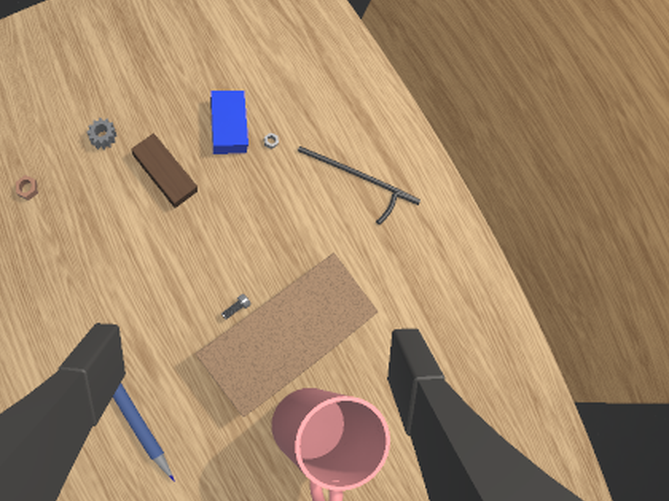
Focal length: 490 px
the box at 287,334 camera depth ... 0.401 m
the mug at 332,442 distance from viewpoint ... 0.417 m
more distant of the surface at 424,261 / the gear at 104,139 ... the surface at 424,261
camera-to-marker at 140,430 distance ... 0.367 m
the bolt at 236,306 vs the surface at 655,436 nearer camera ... the bolt at 236,306
